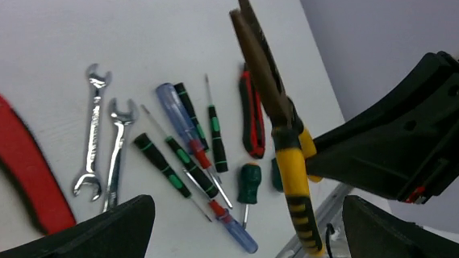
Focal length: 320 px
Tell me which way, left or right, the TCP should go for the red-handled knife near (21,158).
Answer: left
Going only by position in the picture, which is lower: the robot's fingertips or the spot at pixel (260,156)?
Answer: In the picture, the robot's fingertips appear lower than the spot at pixel (260,156).
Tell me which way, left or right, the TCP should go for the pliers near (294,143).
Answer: right
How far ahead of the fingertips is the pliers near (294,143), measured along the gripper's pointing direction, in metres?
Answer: 0.035m more.
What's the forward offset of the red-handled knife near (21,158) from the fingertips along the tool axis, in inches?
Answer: Around 3.6in to go.
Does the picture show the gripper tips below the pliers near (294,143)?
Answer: Yes.
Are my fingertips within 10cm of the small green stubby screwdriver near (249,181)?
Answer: No
